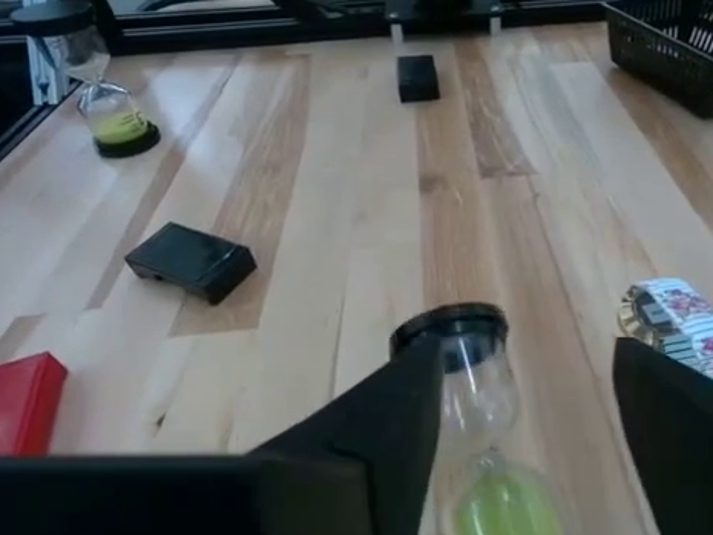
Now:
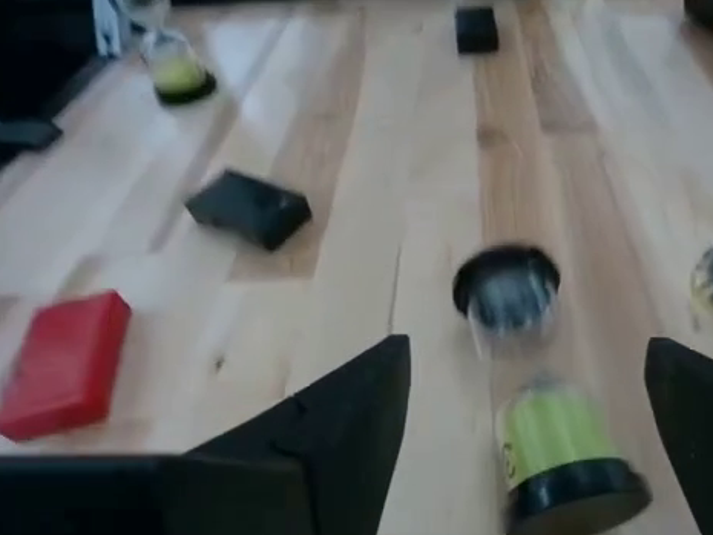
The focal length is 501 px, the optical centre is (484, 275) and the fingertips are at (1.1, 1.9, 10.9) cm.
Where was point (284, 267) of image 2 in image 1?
[228, 321]
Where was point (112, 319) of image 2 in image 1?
[46, 381]
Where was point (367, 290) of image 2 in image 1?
[310, 342]
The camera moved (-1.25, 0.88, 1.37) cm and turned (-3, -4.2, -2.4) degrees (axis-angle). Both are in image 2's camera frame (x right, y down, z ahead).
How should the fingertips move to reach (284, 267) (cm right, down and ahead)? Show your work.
Same point in image 1: (228, 321)
Lens distortion: small
With the camera's turn undone = (228, 321) rotated by (3, 4.2, 2.4) degrees = (272, 284)
Parallax in y = 284 − 267 = 17 px
Pixels from centre = 284 − 275 = 9 px
Depth = (focal length × move down − pixels from centre × move ahead) / parallax = (501 × 0.88 − 9 × 1.37) / 17 = (440.88 − 12.33) / 17 = 428.55 / 17 = 25.2 cm
Right of the camera = (x − centre x) × depth / focal length = (284 − 484) × 25.2 / 501 = -10.1 cm
Down from the camera = (y − centre y) × depth / focal length = (267 − 275) × 25.2 / 501 = -0.4 cm
Offset = (right, down, depth) − fingertips = (-10.1, -0.4, 25.2) − (1.1, 1.9, 10.9) = (-11.2, -2.3, 14.3) cm
Is that point where the fingertips would close? no
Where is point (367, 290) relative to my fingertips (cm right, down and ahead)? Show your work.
Same point in image 1: (310, 342)
Lens distortion: small
With the camera's turn undone = (310, 342) rotated by (3, 4.2, 2.4) degrees = (349, 308)
Parallax in x = 349 − 367 = -18 px
Pixels from centre = 349 − 484 = -135 px
Depth = (focal length × move right − pixels from centre × move ahead) / parallax = (501 × (-1.25) − (-135) × 1.37) / (-18) = (-626.25 − (-184.95)) / (-18) = -441.3 / (-18) = 24.5 cm
Right of the camera = (x − centre x) × depth / focal length = (367 − 484) × 24.5 / 501 = -5.7 cm
Down from the camera = (y − centre y) × depth / focal length = (290 − 275) × 24.5 / 501 = 0.7 cm
Offset = (right, down, depth) − fingertips = (-5.7, 0.7, 24.5) − (1.1, 1.9, 10.9) = (-6.8, -1.2, 13.6) cm
Is that point where the fingertips would close? no
